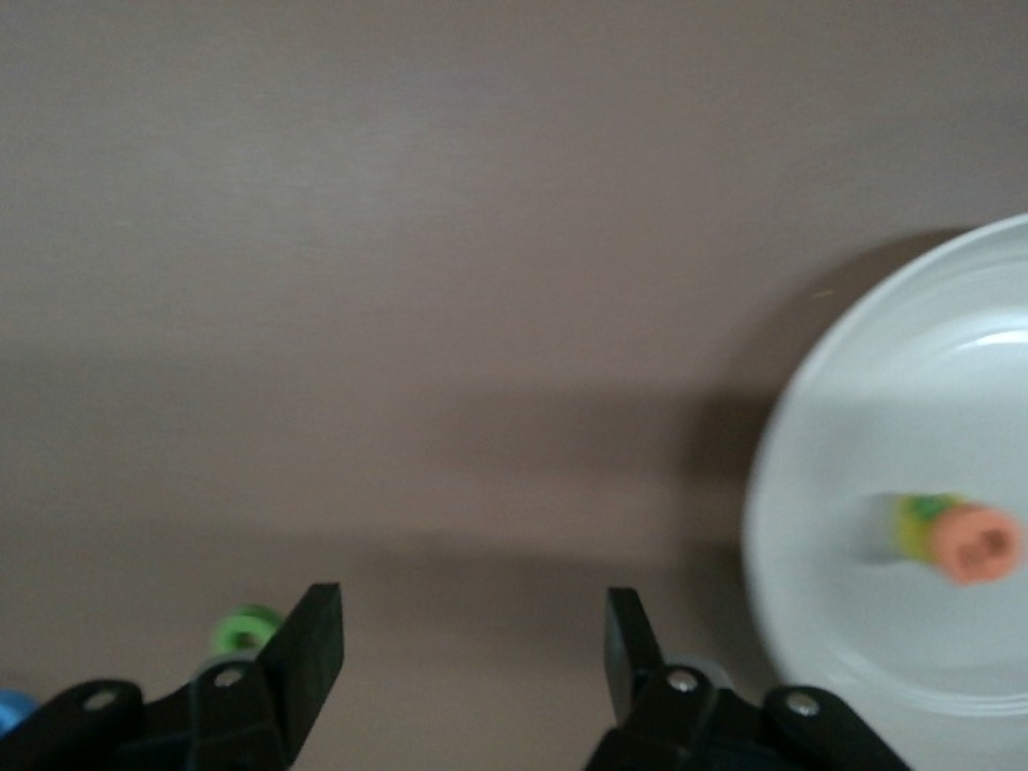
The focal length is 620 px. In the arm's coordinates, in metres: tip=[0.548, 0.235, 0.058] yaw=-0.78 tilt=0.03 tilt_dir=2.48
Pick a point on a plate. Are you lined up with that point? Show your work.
Plate: at (908, 400)
Where the gripper would land: (492, 530)
Offset right in the image ~ 0.145 m
Offset up in the image ~ 0.047 m
Image right, in the arm's axes = (cos(yaw), sin(yaw)) = (cos(-0.78), sin(-0.78)) = (0.711, -0.703)
Image up, in the arm's axes = (-sin(yaw), cos(yaw)) = (0.703, 0.711)
Move = offset right * image right + offset up * image up = 0.145 * (0.711, -0.703) + 0.047 * (0.703, 0.711) = (0.136, -0.069) m
Target = tip + move = (0.548, 0.235) + (0.136, -0.069) = (0.684, 0.166) m
Length of the move = sqrt(0.136**2 + (-0.069)**2) = 0.153 m
Lined up (within 0.02 m)? 0.153 >= 0.02, so no
